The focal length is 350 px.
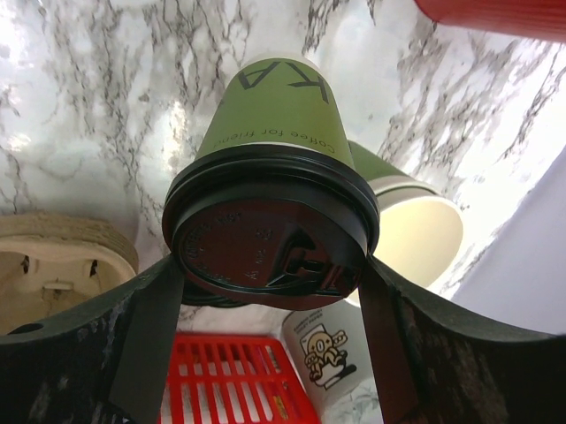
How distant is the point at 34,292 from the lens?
266 millimetres

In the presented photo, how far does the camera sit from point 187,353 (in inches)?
13.81

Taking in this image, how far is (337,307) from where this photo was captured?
1.265 feet

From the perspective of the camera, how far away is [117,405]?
0.279 feet

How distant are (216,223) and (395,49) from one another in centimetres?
23.1

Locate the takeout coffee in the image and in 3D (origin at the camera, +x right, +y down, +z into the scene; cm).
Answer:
[264, 116], at (-0.8, -3.9, 13.8)

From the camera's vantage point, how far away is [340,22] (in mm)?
249

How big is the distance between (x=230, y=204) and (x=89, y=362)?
56 millimetres

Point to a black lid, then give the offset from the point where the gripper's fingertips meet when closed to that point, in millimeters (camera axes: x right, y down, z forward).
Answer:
[273,238], offset (2, -11, -29)

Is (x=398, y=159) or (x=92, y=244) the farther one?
(x=398, y=159)

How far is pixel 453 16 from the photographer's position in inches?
9.30

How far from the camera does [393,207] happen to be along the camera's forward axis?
192mm

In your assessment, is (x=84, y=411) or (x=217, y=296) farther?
(x=217, y=296)

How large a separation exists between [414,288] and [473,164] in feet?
1.030

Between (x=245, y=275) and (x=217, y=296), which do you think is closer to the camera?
(x=245, y=275)

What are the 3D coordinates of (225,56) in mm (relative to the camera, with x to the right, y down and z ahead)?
(-41, -110, 241)

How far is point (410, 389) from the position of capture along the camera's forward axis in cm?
8.4

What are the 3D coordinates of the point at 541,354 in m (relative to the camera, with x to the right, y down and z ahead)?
(0.033, 0.018, 0.045)

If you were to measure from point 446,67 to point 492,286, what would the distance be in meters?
0.302
